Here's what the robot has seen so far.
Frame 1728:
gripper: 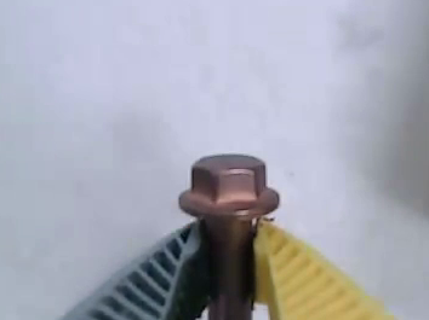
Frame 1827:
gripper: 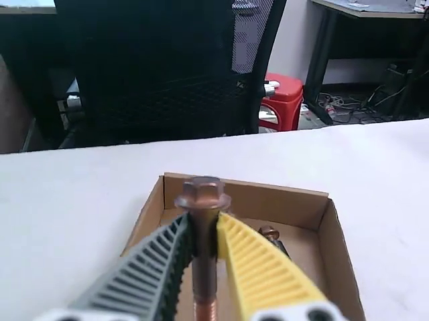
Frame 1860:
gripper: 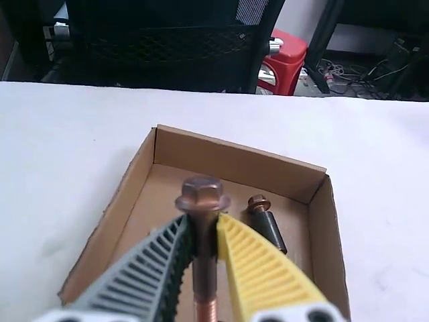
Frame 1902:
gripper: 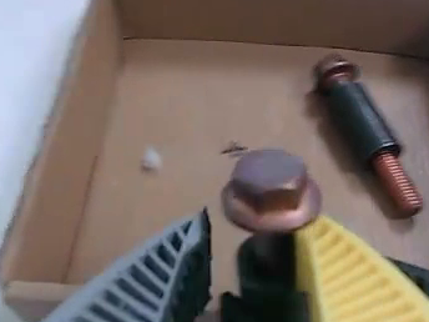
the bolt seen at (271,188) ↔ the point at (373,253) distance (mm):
25
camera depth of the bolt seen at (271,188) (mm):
120
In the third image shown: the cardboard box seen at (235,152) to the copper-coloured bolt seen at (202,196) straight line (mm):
150
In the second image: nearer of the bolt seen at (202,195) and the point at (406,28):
bolt seen at (202,195)
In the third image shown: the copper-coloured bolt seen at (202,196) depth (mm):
118
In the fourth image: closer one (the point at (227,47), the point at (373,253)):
point at (373,253)
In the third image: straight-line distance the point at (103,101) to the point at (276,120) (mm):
200
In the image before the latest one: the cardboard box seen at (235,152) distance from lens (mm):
264
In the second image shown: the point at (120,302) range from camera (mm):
83
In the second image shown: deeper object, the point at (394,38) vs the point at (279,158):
point at (394,38)
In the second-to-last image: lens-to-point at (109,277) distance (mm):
91
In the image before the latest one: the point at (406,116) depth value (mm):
411
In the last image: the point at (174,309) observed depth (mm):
105
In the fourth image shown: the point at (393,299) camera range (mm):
103
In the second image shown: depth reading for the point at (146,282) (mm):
90
